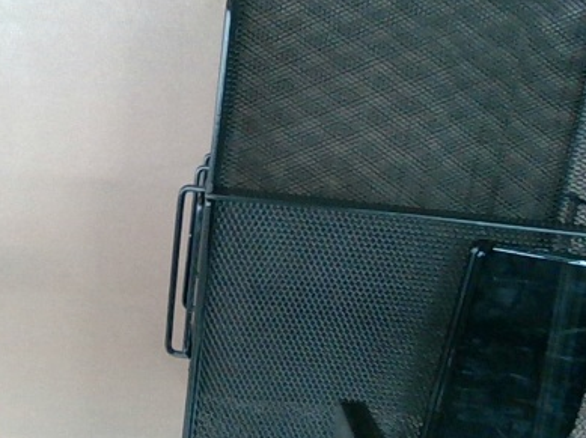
which direction does the basket at (x=399, y=80) need to go to line up with the gripper, right or left as seen in the picture?
A: right
B: left
Answer: B
Toward the basket at (x=399, y=80), does the long black phone need to move up or down in the image?
A: down
B: up
Answer: B
If the long black phone stays put, which way does the basket at (x=399, y=80) go to reach it, right or left?
A: left
B: right
Answer: B
Moving 200 mm along the pointing direction, do the gripper's fingertips undershoot the long black phone?
A: No
B: Yes
Answer: A
